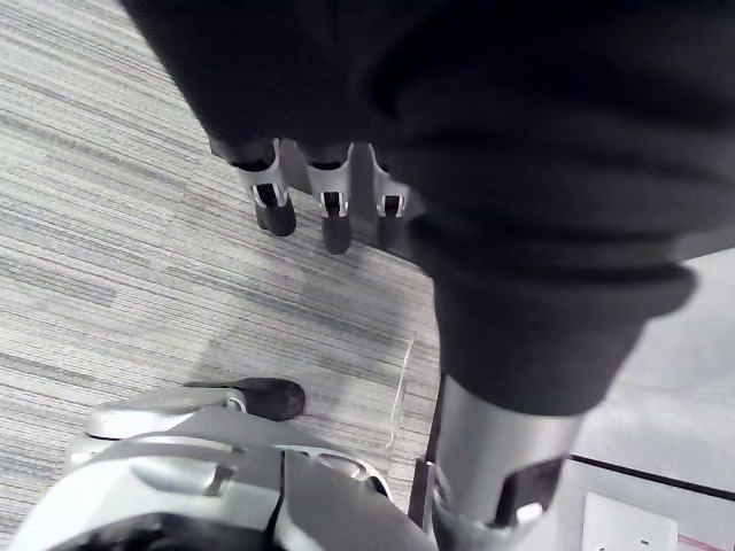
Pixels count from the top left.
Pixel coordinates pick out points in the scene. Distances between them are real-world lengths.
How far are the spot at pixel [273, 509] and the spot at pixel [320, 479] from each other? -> Estimated: 1.9 cm.
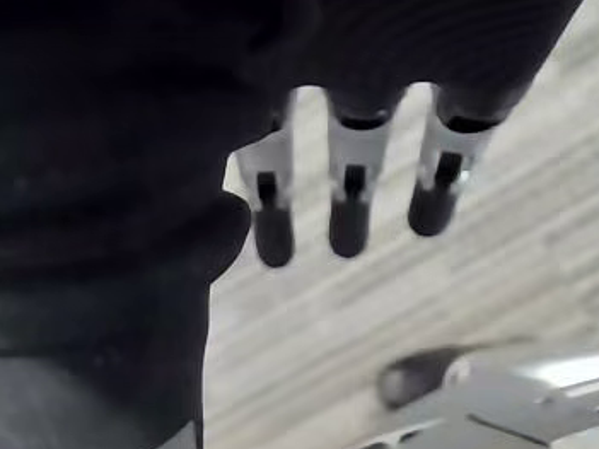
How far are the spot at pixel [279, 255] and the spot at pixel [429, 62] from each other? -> Estimated: 10.6 cm.
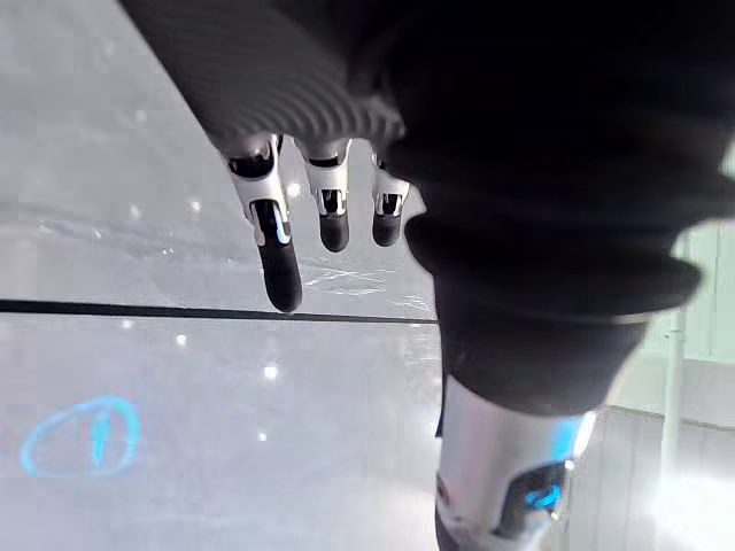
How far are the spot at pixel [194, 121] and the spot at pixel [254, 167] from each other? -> Estimated: 10.6 cm.
